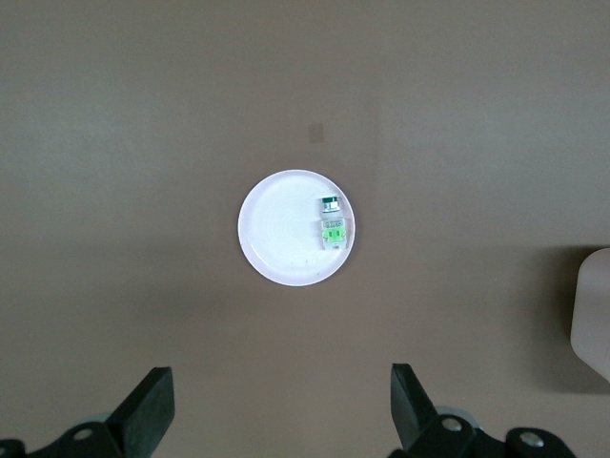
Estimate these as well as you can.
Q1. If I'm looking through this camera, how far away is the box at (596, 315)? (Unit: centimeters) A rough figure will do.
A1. 53

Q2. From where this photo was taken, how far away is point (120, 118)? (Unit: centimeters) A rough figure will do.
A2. 58

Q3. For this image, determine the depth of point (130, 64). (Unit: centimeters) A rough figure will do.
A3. 57

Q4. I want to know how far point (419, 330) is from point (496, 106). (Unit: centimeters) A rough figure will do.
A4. 38

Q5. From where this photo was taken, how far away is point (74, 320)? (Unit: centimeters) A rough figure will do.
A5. 62

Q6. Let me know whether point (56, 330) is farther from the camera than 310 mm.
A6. Yes.

